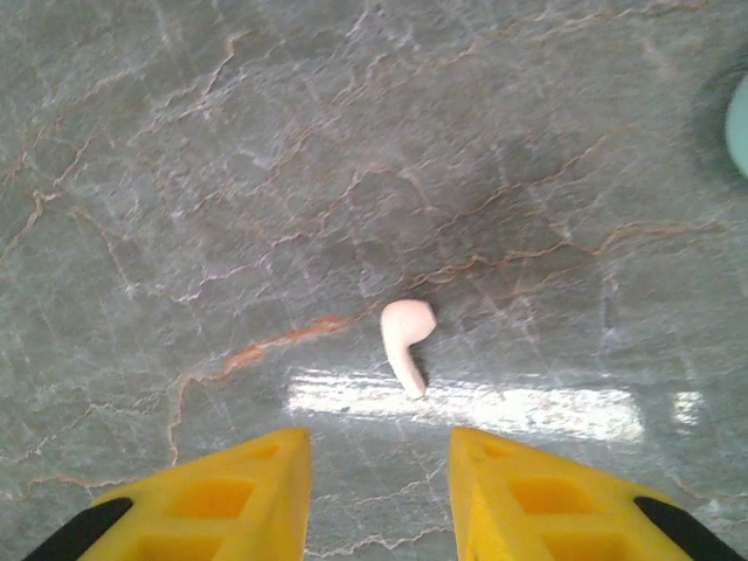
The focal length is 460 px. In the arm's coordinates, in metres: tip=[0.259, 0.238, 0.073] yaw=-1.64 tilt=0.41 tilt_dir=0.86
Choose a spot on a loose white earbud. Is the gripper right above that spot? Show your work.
Loose white earbud: at (408, 339)
Spot straight below the gripper: (438, 351)
Gap right in the image ≈ -0.008 m
Gap up in the image ≈ 0.005 m
Image right, in the arm's axes = (cos(yaw), sin(yaw)) = (cos(-1.64), sin(-1.64)) = (-0.069, -0.998)
Image up, in the arm's axes = (-sin(yaw), cos(yaw)) = (0.998, -0.069)
Move = gap right × image right + gap up × image up = -0.008 × (-0.069, -0.998) + 0.005 × (0.998, -0.069) = (0.006, 0.008) m
Goal = tip + move = (0.259, 0.238) + (0.006, 0.008) = (0.265, 0.246) m
Distance to move = √(0.006² + 0.008²) = 0.010 m
Lined up (within 0.02 m)? 0.010 < 0.02, so yes
